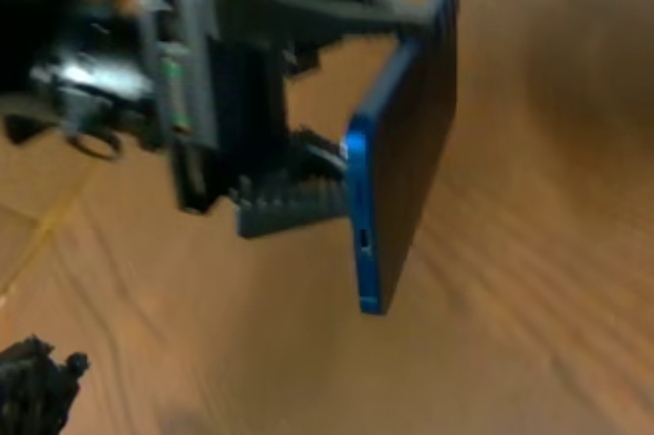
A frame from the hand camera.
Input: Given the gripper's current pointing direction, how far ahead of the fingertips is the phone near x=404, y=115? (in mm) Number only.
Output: 123
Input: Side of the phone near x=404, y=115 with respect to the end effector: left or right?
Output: right
